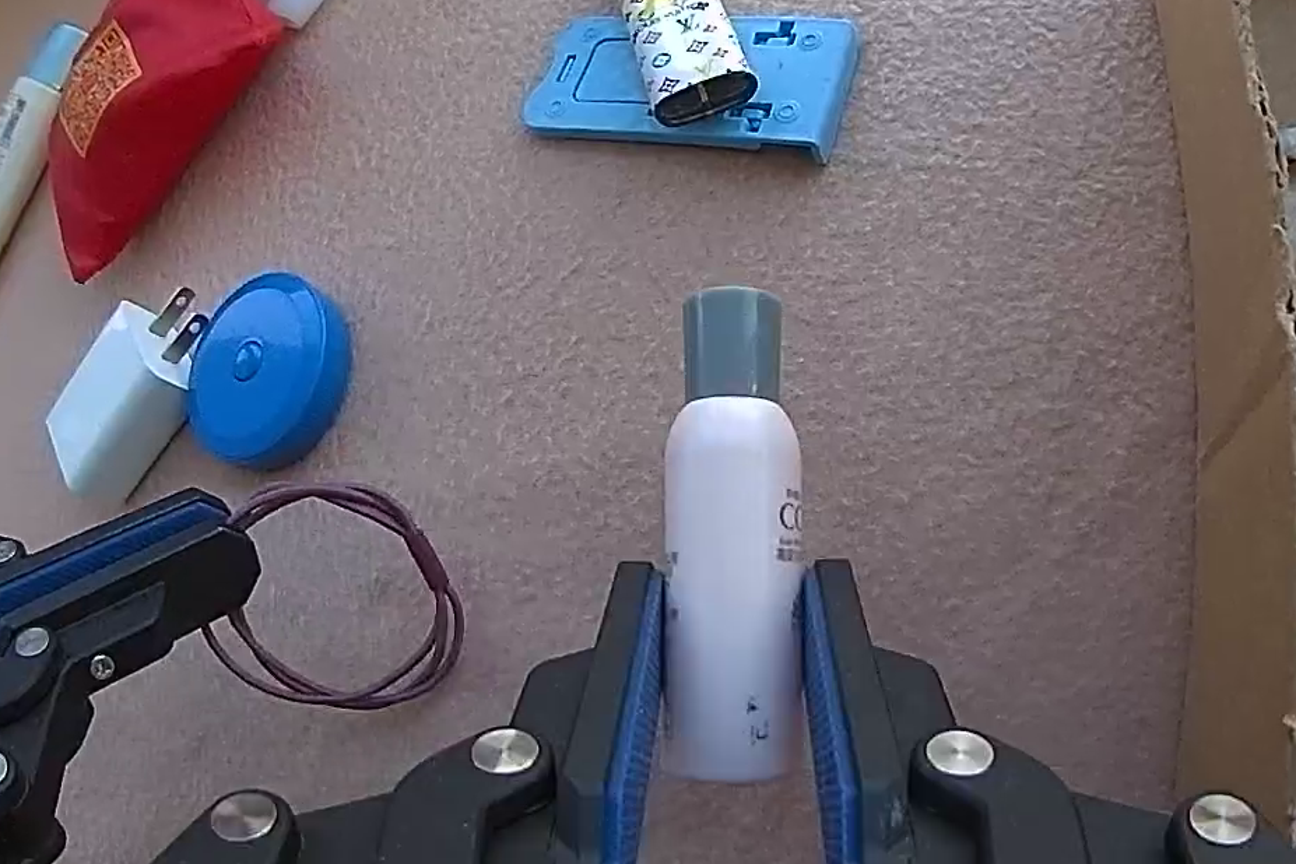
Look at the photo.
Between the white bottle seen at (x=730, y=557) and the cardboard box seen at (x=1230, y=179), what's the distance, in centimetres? about 9.5 centimetres
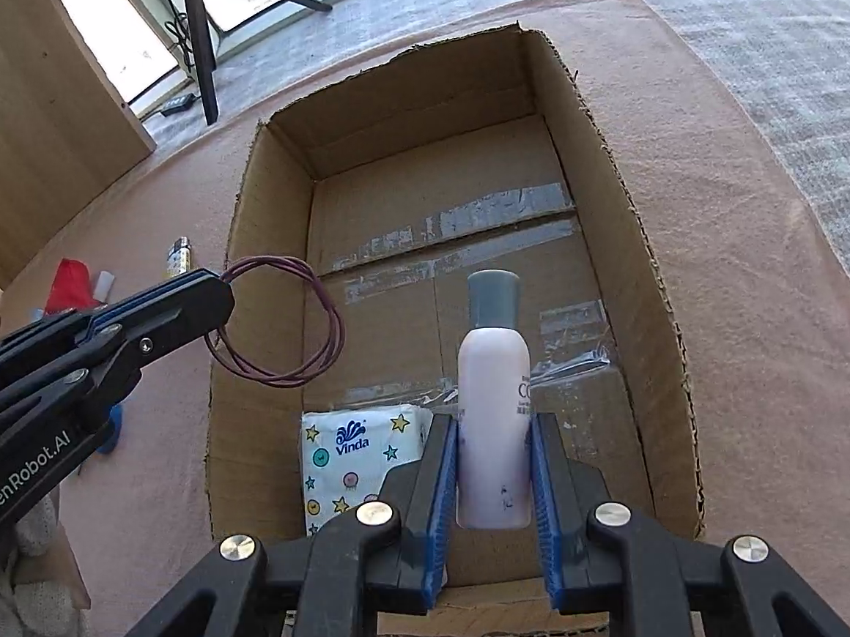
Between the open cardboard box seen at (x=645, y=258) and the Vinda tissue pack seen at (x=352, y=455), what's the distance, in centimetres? about 12.8 centimetres
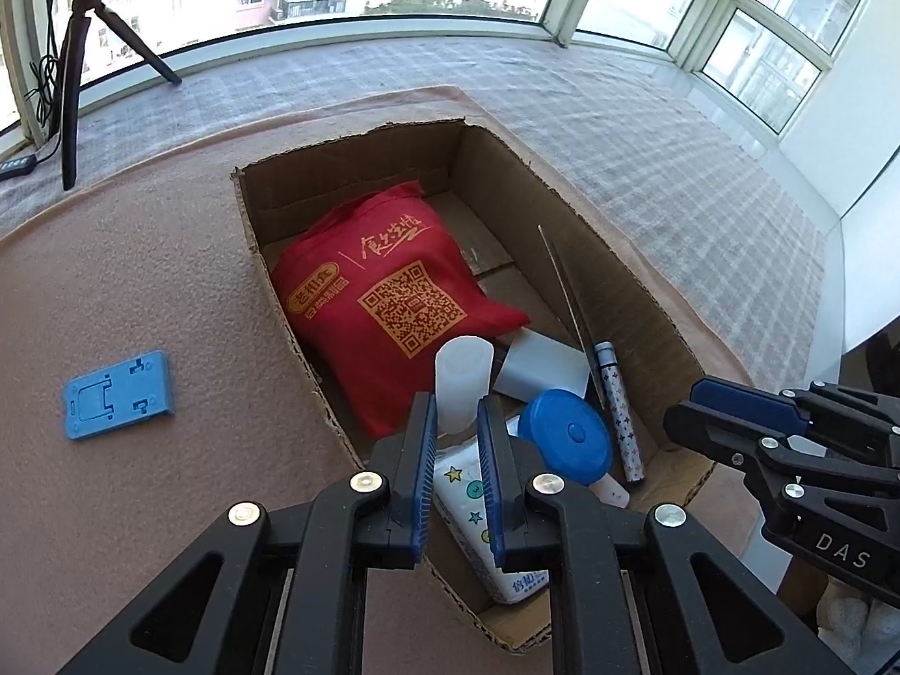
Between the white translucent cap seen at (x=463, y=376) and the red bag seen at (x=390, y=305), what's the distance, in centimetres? about 6.7 centimetres
